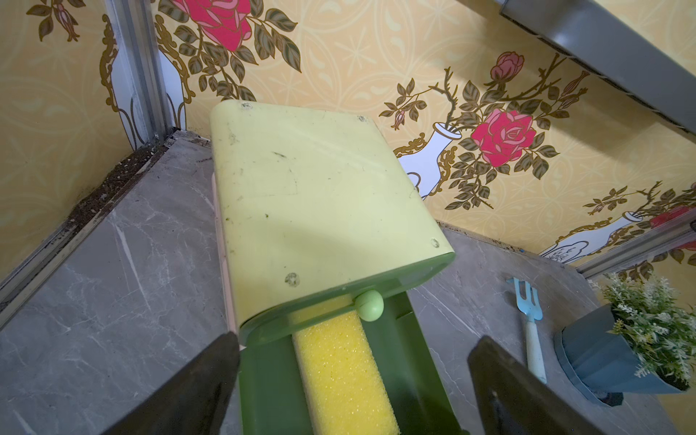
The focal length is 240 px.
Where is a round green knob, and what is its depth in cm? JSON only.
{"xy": [368, 302], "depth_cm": 20.2}
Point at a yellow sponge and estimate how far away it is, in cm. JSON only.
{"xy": [349, 404], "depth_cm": 23.0}
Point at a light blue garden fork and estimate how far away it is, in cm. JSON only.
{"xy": [530, 307], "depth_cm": 51.5}
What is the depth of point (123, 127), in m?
0.425
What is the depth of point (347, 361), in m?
0.248
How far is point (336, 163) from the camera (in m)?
0.235
